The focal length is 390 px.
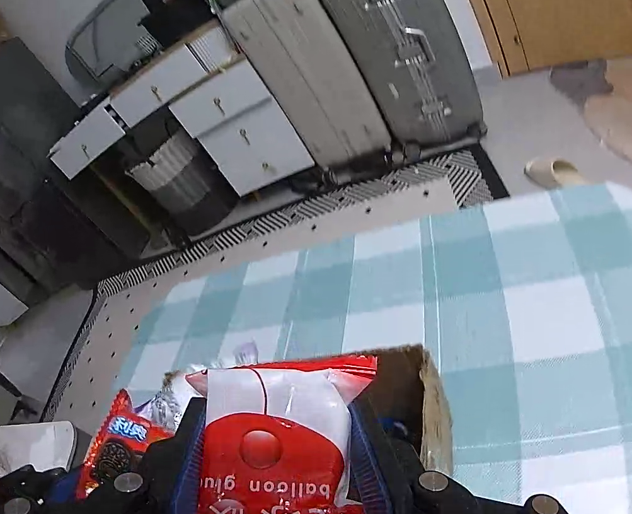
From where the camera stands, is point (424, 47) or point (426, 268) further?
point (424, 47)

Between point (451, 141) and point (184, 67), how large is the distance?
1.115 metres

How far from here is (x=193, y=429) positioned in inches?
3.74

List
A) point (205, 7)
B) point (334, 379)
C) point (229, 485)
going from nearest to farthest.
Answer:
point (229, 485) < point (334, 379) < point (205, 7)

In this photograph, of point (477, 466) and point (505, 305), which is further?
point (505, 305)

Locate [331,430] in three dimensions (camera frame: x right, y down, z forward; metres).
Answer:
(0.005, 0.050, 0.106)

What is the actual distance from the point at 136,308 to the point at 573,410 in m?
1.865

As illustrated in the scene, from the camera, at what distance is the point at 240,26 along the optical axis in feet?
4.121

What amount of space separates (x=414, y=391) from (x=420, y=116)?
145.2 centimetres

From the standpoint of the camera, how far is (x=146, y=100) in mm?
1415

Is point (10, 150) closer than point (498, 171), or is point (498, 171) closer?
point (498, 171)

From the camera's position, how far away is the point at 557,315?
29.4 centimetres

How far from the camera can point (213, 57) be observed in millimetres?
1323

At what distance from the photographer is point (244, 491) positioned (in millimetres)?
92

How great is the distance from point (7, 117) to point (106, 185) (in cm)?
71.3

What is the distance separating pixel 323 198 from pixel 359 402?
5.011 feet

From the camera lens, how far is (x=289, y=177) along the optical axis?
1.714 meters

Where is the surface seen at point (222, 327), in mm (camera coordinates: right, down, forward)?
(-118, 88, 476)

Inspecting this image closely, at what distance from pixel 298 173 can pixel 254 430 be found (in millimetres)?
1642

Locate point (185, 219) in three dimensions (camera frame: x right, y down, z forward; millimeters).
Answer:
(-651, -203, 1884)

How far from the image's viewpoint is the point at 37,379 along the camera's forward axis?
1788mm

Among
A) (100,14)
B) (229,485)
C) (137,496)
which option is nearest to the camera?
(137,496)

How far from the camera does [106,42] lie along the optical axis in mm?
1595
